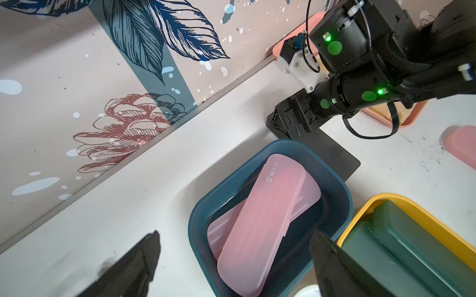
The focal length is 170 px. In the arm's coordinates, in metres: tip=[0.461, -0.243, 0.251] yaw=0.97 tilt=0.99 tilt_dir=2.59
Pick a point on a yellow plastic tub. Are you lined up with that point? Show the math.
Yellow plastic tub: at (417, 212)
Spot straight below the gripper: (246, 243)
Gap right in the picture ~ 0.255 m
Gap up in the picture ~ 0.035 m
Picture right, in the arm's axes = (cos(yaw), sin(yaw)) = (cos(0.97), sin(0.97)) = (0.565, 0.825)
Picture up, in the arm's axes = (-sin(yaw), cos(yaw)) = (-0.825, 0.565)
Move = gap right * picture right + gap up * picture up = 0.255 * (0.565, 0.825) + 0.035 * (-0.825, 0.565) = (0.115, 0.230) m
New position = tip + move = (0.461, -0.243) + (0.115, 0.230) = (0.576, -0.013) m
Length of the move = sqrt(0.115**2 + 0.230**2) = 0.257 m
Lined up (within 0.02 m)? 0.257 >= 0.02, so no
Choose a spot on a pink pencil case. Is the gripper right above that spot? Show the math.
Pink pencil case: at (263, 220)
Spot straight below the gripper: (246, 243)
Gap right in the picture ~ 0.030 m
Gap up in the picture ~ 0.032 m
Picture right, in the arm's axes = (cos(yaw), sin(yaw)) = (cos(0.97), sin(0.97)) = (0.565, 0.825)
Picture up, in the arm's axes = (-sin(yaw), cos(yaw)) = (-0.825, 0.565)
Move = gap right * picture right + gap up * picture up = 0.030 * (0.565, 0.825) + 0.032 * (-0.825, 0.565) = (-0.009, 0.043) m
New position = tip + move = (0.461, -0.243) + (-0.009, 0.043) = (0.452, -0.200) m
Length of the move = sqrt((-0.009)**2 + 0.043**2) = 0.044 m
Lined up (within 0.02 m)? 0.044 >= 0.02, so no
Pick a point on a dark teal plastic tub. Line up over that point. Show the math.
Dark teal plastic tub: at (328, 215)
Spot straight below the gripper: (246, 243)
Gap right in the picture ~ 0.147 m
Gap up in the picture ~ 0.040 m
Picture right, in the arm's axes = (cos(yaw), sin(yaw)) = (cos(0.97), sin(0.97)) = (0.565, 0.825)
Picture up, in the arm's axes = (-sin(yaw), cos(yaw)) = (-0.825, 0.565)
Move = gap right * picture right + gap up * picture up = 0.147 * (0.565, 0.825) + 0.040 * (-0.825, 0.565) = (0.050, 0.144) m
New position = tip + move = (0.461, -0.243) + (0.050, 0.144) = (0.511, -0.099) m
Length of the move = sqrt(0.050**2 + 0.144**2) = 0.152 m
Already lined up (within 0.02 m)? 0.152 >= 0.02, so no
